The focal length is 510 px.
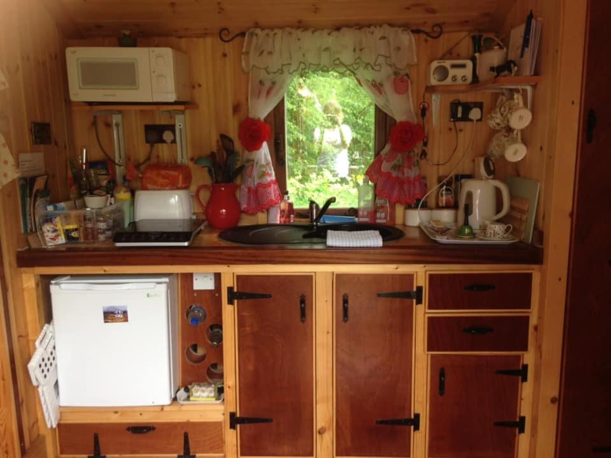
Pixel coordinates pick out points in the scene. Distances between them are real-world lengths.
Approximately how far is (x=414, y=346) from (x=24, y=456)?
164cm

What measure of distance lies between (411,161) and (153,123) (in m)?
1.28

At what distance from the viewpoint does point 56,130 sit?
93.5 inches

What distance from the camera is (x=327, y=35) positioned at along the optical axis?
2.38 m

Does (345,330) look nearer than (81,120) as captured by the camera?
Yes

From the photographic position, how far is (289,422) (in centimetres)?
214

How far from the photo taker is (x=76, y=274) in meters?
2.16

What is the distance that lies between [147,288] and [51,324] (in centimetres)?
47

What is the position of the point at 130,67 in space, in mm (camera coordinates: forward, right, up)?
(2209, -755, 695)

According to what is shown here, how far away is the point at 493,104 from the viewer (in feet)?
8.07

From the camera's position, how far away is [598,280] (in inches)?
75.2

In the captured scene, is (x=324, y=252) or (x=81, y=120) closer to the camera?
(x=324, y=252)

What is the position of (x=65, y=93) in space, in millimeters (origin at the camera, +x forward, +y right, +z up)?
(2447, -1143, 645)

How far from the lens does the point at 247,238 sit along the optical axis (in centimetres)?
223

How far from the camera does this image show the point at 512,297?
2.02 m

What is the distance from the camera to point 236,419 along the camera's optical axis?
2146 millimetres

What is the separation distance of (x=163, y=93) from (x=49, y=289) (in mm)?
970

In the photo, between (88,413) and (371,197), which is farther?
(371,197)

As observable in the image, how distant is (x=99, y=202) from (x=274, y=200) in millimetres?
801

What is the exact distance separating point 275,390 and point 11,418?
1.03 meters

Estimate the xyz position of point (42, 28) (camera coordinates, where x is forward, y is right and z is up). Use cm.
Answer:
(224, -115, 87)
